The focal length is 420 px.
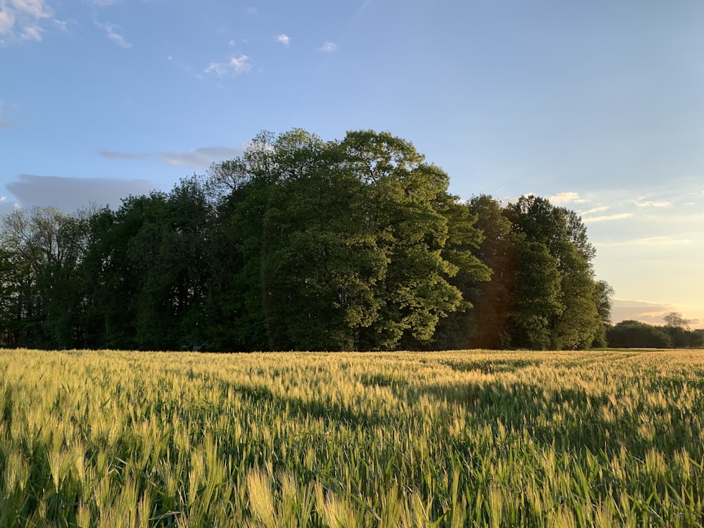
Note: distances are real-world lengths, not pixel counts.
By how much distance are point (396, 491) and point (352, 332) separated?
28.0 metres

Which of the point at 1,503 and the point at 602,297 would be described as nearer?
the point at 1,503

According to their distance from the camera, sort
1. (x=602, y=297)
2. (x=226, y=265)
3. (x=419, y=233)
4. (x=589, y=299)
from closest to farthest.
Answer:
(x=419, y=233) < (x=226, y=265) < (x=589, y=299) < (x=602, y=297)

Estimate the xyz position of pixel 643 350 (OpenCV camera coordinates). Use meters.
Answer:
(23.42, 6.98, 34.03)

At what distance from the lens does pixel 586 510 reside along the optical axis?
5.02 feet

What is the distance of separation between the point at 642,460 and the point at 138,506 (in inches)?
111

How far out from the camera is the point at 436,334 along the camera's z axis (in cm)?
3672

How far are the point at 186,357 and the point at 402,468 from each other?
1176cm

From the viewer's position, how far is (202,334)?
36281 millimetres

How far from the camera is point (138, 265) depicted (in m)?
39.9

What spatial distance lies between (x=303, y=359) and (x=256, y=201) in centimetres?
2222

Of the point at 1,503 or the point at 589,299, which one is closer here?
the point at 1,503

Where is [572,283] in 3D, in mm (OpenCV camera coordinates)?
(22570, 1986, 43500)

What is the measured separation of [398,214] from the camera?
30.3 metres

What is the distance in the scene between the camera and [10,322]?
171 feet

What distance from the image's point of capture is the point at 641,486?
2.08 meters

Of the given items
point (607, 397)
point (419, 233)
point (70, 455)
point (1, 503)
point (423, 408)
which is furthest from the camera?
point (419, 233)

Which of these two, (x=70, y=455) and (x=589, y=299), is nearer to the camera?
(x=70, y=455)

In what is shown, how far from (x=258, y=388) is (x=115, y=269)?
147 feet

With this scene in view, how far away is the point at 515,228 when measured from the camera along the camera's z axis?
47.7m

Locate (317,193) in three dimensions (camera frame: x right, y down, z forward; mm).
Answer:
(-2345, -4860, 29125)

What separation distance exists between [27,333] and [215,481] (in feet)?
223

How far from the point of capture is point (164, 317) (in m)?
39.6
